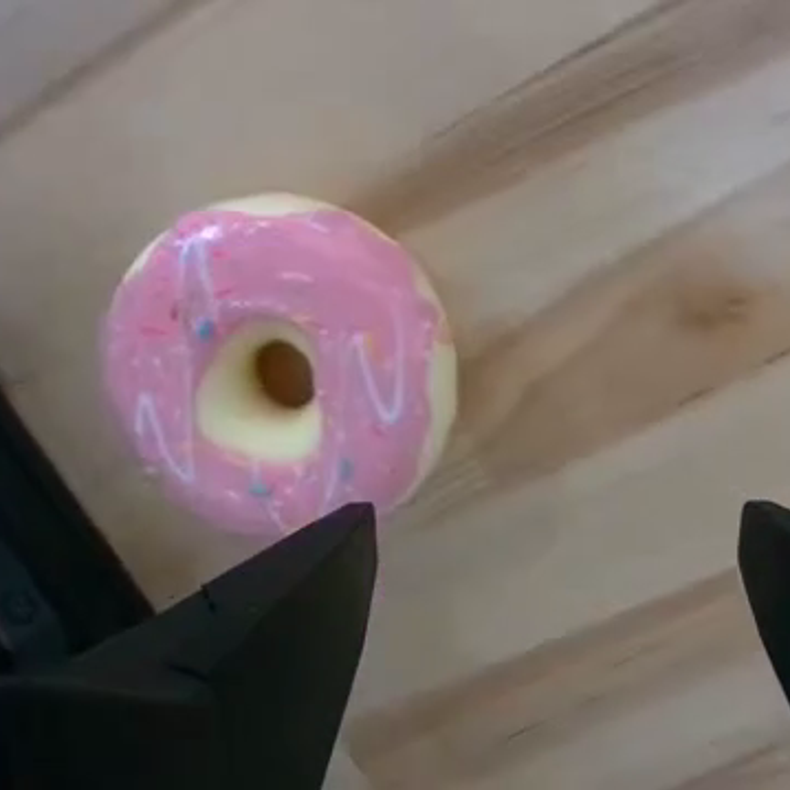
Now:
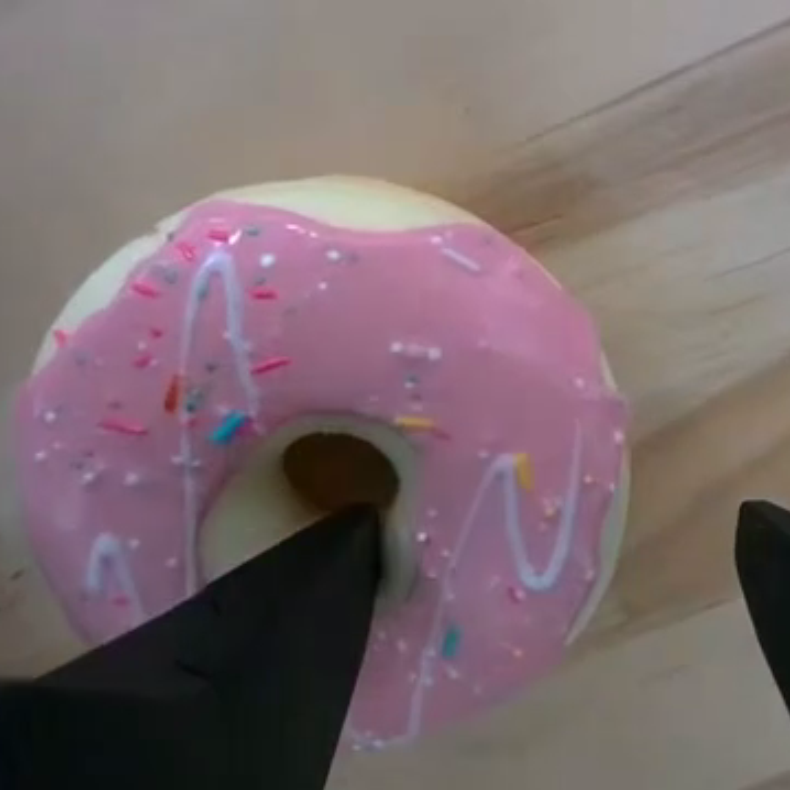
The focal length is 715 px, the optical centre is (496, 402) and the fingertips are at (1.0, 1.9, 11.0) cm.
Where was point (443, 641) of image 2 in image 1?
[341, 467]
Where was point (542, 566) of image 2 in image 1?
[390, 406]
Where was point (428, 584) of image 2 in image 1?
[328, 427]
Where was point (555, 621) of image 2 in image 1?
[406, 446]
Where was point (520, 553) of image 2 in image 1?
[376, 398]
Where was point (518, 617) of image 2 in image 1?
[383, 445]
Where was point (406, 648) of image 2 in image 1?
[319, 469]
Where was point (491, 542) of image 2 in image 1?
[359, 393]
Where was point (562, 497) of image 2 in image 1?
[394, 361]
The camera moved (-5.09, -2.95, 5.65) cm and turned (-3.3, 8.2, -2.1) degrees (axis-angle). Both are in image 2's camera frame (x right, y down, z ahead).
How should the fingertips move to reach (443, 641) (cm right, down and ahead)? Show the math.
Same point in image 1: (341, 467)
Lens distortion: small
With the camera's turn undone = (341, 467) rotated by (3.3, -8.2, 2.1) degrees = (229, 420)
Disparity in y = 420 − 641 = -221 px
Pixels from centre = 420 − 402 = 18 px
Depth = (focal length × move down − pixels from centre × move ahead) / disparity = (715 × (-2.95) − 18 × 5.65) / (-221) = (-2109.25 − 101.7) / (-221) = -2210.95 / (-221) = 10.0 cm
Right of the camera = (x − centre x) × depth / focal length = (443 − 496) × 10.0 / 715 = -0.7 cm
Down from the camera = (y − centre y) × depth / focal length = (641 − 402) × 10.0 / 715 = 3.3 cm
Offset = (right, down, depth) − fingertips = (-0.7, 3.3, 10.0) − (1.0, 1.9, 11.0) = (-1.7, 1.4, -1.0) cm
Is that point where the fingertips would close? maybe
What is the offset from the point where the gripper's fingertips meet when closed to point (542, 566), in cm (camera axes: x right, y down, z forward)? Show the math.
Same point in image 1: (390, 406)
Lens distortion: small
With the camera's turn undone = (390, 406) rotated by (3.3, -8.2, 2.1) degrees = (283, 358)
Disparity in x = 283 − 542 = -259 px
Pixels from centre = 283 − 496 = -213 px
Depth = (focal length × move right − pixels from centre × move ahead) / disparity = (715 × (-5.09) − (-213) × 5.65) / (-259) = (-3639.35 − (-1203.45)) / (-259) = -2435.9 / (-259) = 9.4 cm
Right of the camera = (x − centre x) × depth / focal length = (542 − 496) × 9.4 / 715 = 0.6 cm
Down from the camera = (y − centre y) × depth / focal length = (566 − 402) × 9.4 / 715 = 2.2 cm
Offset = (right, down, depth) − fingertips = (0.6, 2.2, 9.4) − (1.0, 1.9, 11.0) = (-0.4, 0.3, -1.6) cm
Is that point where the fingertips would close? yes
